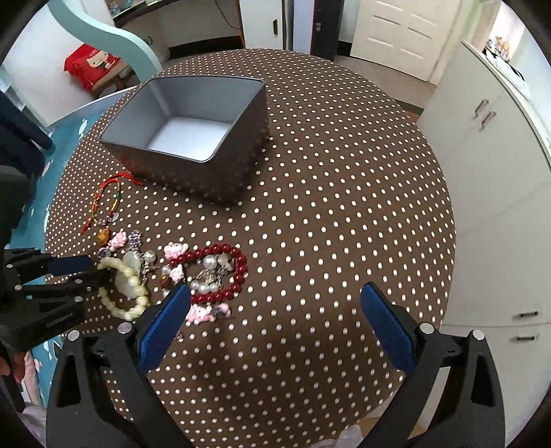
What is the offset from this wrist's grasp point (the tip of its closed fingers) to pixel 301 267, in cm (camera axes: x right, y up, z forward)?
(1.9, 0.1, 4.2)

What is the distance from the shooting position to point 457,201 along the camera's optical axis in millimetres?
679

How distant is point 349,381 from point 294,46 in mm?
1805

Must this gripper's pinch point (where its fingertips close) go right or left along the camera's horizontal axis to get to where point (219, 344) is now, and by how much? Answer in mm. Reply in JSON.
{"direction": "left", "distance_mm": 48}

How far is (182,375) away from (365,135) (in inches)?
12.30

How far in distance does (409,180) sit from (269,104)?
187 millimetres

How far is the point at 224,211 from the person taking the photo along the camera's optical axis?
188 mm

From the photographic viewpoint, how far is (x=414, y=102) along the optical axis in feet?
4.136

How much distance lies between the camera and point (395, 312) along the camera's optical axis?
0.264 feet

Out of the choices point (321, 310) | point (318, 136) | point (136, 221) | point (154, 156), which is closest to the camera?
point (154, 156)

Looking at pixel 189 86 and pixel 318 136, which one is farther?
pixel 318 136

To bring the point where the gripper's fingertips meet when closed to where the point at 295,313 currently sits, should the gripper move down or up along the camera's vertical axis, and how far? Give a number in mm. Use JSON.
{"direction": "down", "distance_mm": 35}

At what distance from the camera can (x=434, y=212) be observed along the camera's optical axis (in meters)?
0.184

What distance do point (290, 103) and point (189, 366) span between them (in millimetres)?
303

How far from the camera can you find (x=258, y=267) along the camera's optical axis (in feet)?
0.564

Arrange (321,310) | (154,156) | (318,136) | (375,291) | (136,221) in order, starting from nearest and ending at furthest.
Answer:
(375,291)
(154,156)
(321,310)
(136,221)
(318,136)

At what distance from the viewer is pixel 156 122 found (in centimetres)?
20.1

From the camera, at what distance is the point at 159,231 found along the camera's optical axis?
0.183 m

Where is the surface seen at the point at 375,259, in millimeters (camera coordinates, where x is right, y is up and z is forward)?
(88, -31, 171)

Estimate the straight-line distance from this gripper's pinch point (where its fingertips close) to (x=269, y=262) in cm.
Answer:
4.5

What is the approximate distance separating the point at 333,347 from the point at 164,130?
0.291m

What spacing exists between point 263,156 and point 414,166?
175 mm

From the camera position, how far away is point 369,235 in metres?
0.179

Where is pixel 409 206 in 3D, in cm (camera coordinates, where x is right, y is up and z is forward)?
(13.8, 1.8, 18.9)

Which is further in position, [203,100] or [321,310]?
[203,100]

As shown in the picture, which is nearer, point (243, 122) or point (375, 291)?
point (375, 291)

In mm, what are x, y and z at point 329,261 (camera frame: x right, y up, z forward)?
(44, -32, 172)
